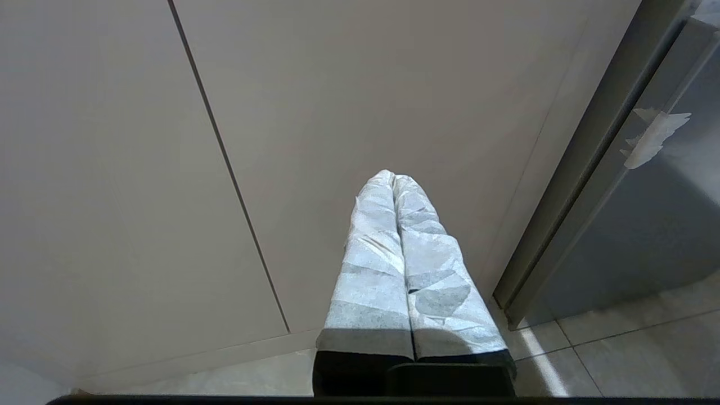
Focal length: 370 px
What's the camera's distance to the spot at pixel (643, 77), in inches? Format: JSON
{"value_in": 17.9}
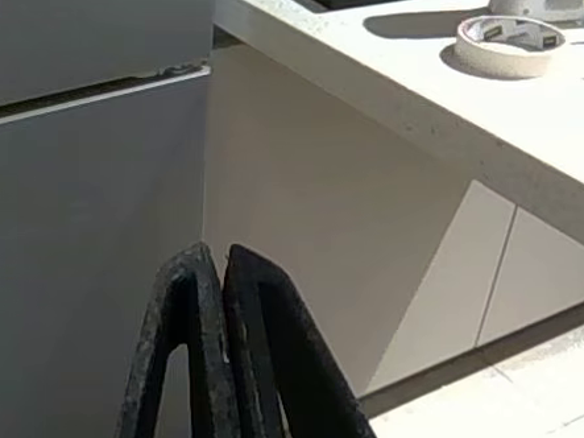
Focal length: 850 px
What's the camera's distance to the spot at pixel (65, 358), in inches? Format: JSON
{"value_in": 33.4}
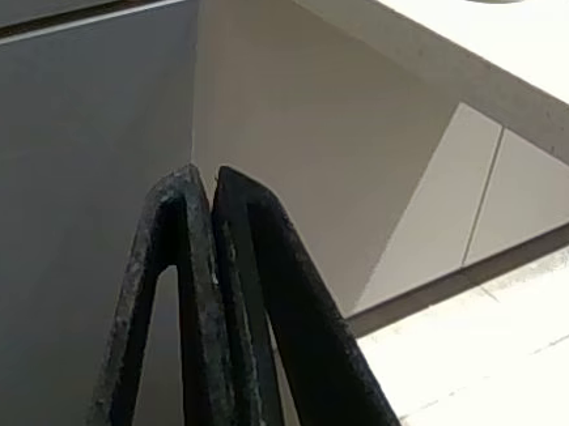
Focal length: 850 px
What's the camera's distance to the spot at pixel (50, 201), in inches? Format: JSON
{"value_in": 31.4}
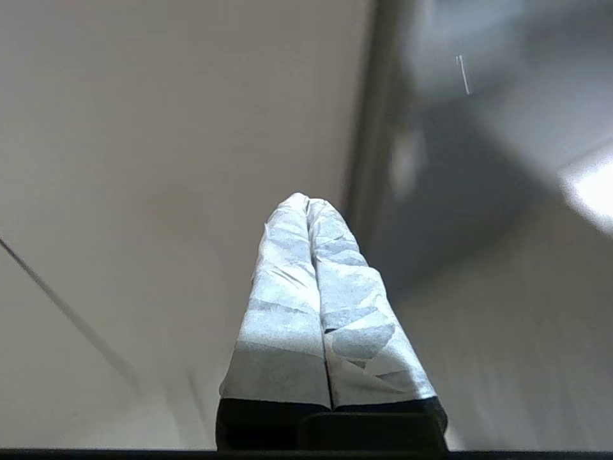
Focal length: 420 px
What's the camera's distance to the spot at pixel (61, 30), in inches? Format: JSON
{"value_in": 12.1}
